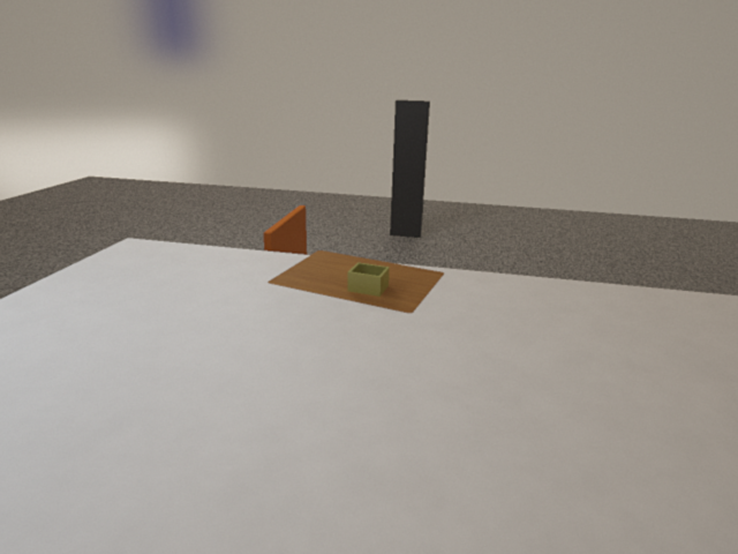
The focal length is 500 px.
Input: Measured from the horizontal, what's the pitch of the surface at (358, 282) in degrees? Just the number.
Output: 90
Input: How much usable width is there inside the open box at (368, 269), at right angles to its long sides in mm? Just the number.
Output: 53
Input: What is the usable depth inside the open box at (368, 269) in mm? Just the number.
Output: 40
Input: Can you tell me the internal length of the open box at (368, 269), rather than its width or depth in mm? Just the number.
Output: 64
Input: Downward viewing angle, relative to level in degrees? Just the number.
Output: 23
